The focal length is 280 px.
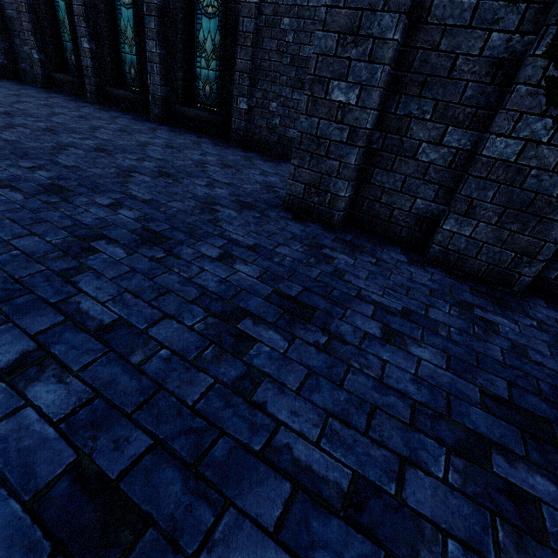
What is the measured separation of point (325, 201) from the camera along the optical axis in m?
3.52

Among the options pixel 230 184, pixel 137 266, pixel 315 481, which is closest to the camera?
pixel 315 481

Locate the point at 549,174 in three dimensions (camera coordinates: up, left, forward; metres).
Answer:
(0.91, -2.37, 2.44)

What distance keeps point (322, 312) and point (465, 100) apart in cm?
257

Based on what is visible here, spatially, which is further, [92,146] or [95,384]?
[92,146]

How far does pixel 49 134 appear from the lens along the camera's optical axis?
16.2 ft

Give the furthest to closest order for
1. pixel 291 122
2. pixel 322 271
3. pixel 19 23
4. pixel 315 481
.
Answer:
pixel 19 23, pixel 291 122, pixel 322 271, pixel 315 481

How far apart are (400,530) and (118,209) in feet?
10.8

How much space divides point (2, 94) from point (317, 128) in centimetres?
960

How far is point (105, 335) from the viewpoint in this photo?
5.12 ft

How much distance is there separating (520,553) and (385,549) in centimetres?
55

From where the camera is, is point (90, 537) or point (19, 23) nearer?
point (90, 537)

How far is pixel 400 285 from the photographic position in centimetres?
266

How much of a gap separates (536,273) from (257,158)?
5615 millimetres

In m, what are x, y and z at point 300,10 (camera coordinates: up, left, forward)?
(5.38, -0.43, 5.58)

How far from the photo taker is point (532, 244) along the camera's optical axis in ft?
8.84

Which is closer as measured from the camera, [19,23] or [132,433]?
[132,433]

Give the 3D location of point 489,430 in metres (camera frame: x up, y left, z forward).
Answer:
(-0.81, -1.13, 1.50)

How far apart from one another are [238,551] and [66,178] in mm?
4074

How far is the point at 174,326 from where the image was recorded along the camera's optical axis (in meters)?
1.71

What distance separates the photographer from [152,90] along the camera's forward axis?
8.02 meters

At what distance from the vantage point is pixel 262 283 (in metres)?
2.27

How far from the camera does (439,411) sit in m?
1.54
